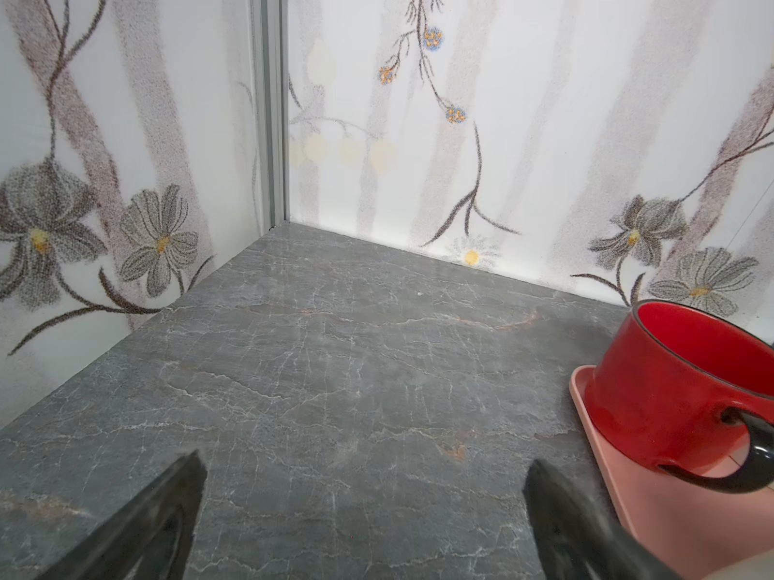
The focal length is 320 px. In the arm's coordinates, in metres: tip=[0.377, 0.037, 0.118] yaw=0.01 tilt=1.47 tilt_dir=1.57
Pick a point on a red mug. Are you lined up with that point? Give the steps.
Red mug: pixel (682, 392)
Where the gripper would land if it went straight down: below the picture
Offset right in the picture ≈ 0.200 m
Offset up in the picture ≈ 0.077 m
Picture right, in the arm's axes = (cos(yaw), sin(yaw)) = (cos(0.01), sin(0.01)) = (1.000, 0.010)
Picture up, in the arm's axes = (-sin(yaw), cos(yaw)) = (-0.010, 1.000)
Move = offset right · picture right + offset up · picture up = 0.200 · (1.000, 0.010) + 0.077 · (-0.010, 1.000) = (0.199, 0.079) m
Target = tip + move = (0.377, 0.037) + (0.199, 0.079) = (0.576, 0.116) m
Length of the move = √(0.199² + 0.079²) = 0.214 m
Lined up (within 0.02 m)? 0.214 ≥ 0.02, so no
